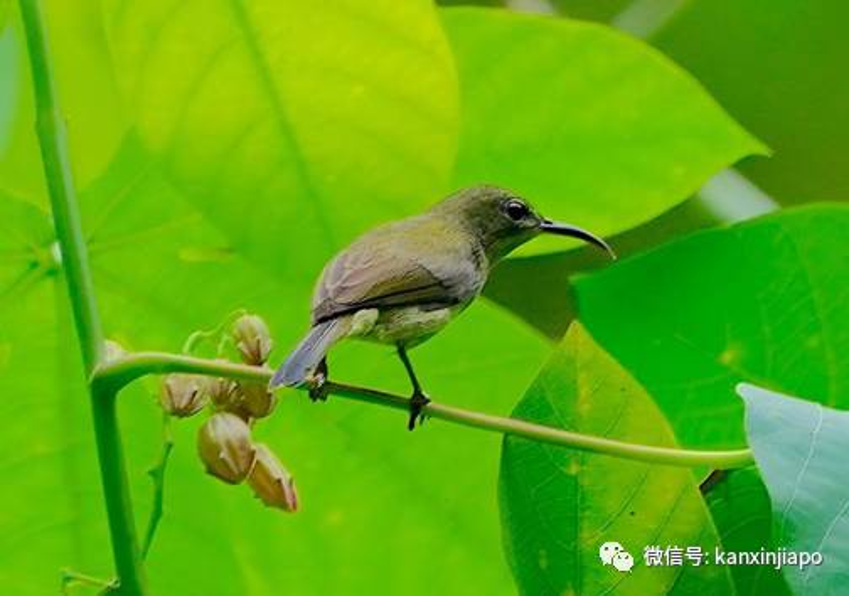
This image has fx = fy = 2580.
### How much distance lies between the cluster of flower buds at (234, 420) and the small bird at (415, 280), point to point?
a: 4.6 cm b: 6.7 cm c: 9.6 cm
c

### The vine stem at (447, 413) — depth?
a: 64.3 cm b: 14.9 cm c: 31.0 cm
a

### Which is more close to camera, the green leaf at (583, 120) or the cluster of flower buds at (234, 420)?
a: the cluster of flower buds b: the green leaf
a

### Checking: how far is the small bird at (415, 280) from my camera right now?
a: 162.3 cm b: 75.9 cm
b

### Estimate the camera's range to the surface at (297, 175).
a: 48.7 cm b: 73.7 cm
b

